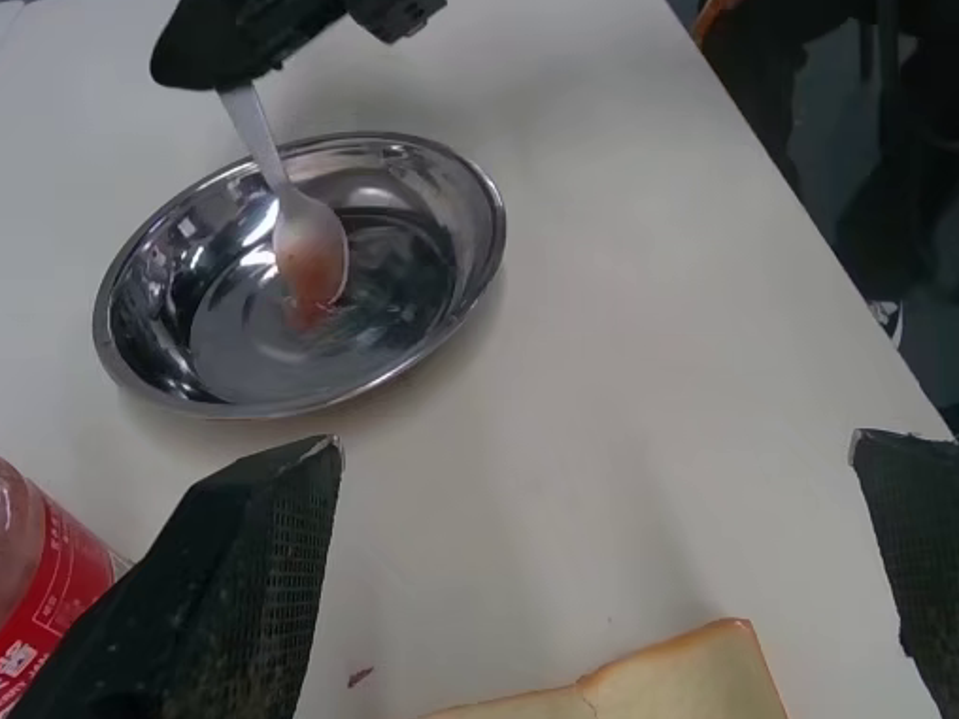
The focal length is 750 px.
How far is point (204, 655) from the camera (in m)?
0.061
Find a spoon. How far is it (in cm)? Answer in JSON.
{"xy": [293, 219], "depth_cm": 26.9}
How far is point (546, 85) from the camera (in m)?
0.347
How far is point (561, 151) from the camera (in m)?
0.312
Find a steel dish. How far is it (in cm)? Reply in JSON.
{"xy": [437, 187], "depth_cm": 27.7}
